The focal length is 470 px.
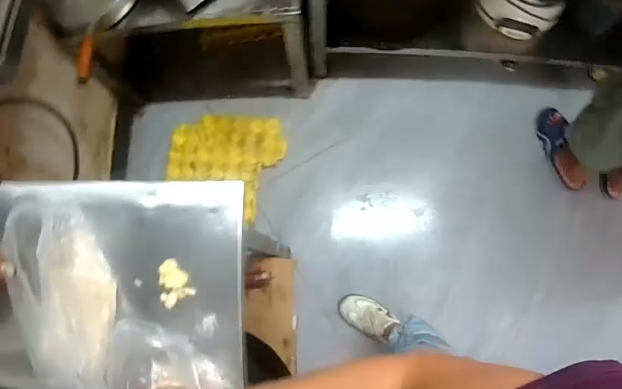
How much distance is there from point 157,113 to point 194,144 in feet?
0.607

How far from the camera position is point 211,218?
618 millimetres

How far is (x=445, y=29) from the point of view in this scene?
1.379 m

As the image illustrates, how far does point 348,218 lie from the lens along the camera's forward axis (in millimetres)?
1404

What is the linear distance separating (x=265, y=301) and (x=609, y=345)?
1.122 metres

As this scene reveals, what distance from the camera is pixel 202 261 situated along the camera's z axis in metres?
0.613

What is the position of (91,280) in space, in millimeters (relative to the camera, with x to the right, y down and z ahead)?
(-308, 112, 584)

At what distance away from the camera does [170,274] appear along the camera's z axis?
23.79 inches

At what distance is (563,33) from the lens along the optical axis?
132.1 cm

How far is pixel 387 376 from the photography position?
33.9 cm

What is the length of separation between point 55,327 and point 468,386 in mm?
497

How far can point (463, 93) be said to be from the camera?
1.435m

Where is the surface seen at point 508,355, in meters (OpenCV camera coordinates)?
(0.601, 0.511, 1.302)

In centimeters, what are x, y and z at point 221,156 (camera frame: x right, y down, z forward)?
(-27.8, -11.4, 140.9)

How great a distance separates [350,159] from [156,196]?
878 millimetres

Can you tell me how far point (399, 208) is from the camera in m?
1.390
